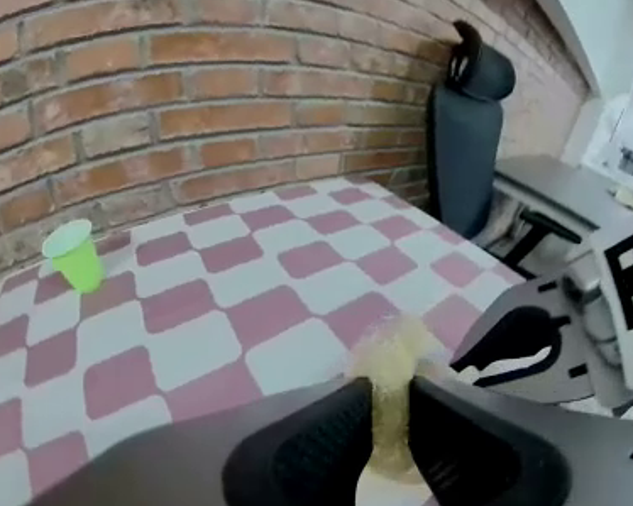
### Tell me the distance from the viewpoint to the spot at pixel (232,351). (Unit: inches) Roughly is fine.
11 inches

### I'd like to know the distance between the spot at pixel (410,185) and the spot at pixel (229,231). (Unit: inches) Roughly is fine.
23 inches

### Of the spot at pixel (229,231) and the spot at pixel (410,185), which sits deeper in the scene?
the spot at pixel (410,185)

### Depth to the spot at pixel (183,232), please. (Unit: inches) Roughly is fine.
18 inches

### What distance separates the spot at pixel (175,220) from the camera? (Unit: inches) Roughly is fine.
19 inches

